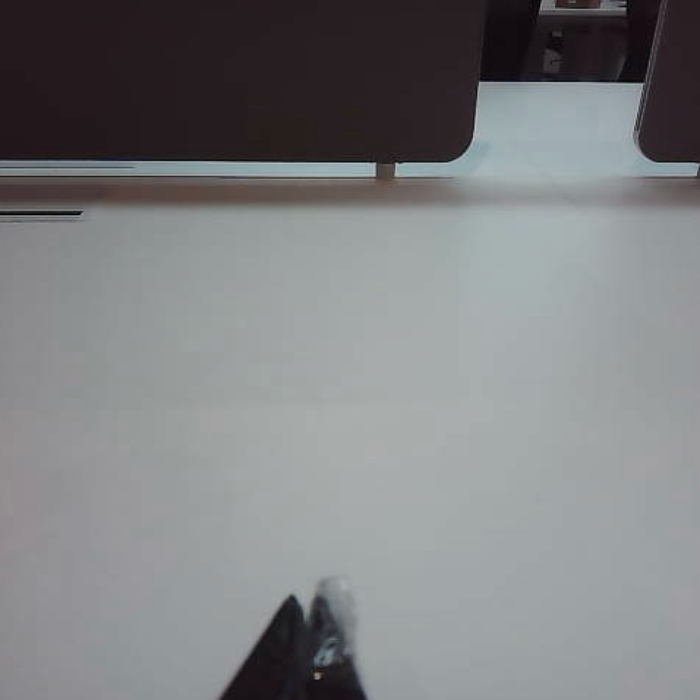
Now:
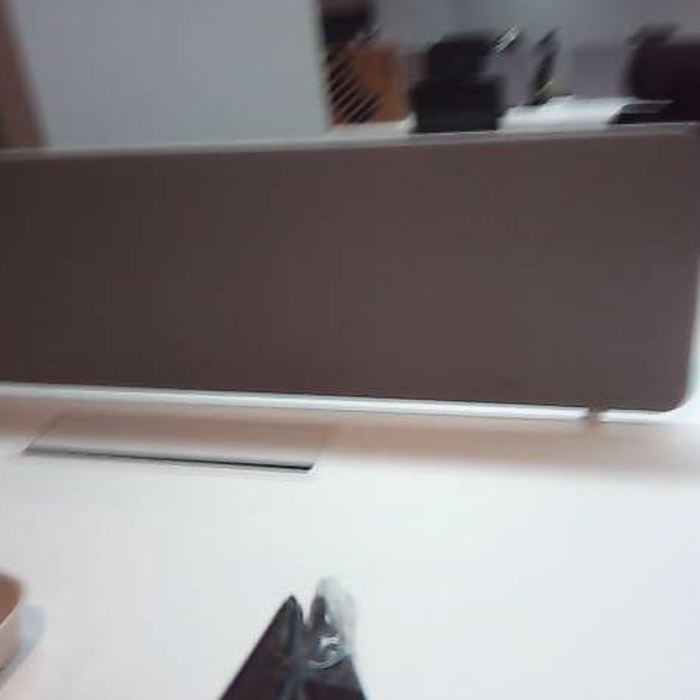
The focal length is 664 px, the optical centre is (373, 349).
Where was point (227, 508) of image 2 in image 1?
out of view
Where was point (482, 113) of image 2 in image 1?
out of view
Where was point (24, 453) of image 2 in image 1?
out of view
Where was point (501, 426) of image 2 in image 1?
[295, 184]
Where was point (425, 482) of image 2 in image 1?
[213, 218]
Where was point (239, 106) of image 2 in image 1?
out of view
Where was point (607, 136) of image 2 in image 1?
out of view
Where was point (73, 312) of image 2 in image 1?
out of view
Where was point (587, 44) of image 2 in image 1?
out of view
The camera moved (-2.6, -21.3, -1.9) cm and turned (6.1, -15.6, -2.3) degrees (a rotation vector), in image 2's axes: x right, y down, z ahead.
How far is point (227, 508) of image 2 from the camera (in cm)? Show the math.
In image 1: out of view, so can't triangulate
Depth by eye ≈ 72.8 cm
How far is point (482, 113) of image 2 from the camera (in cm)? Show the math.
In image 1: out of view, so can't triangulate
Depth by eye ≈ 220.8 cm
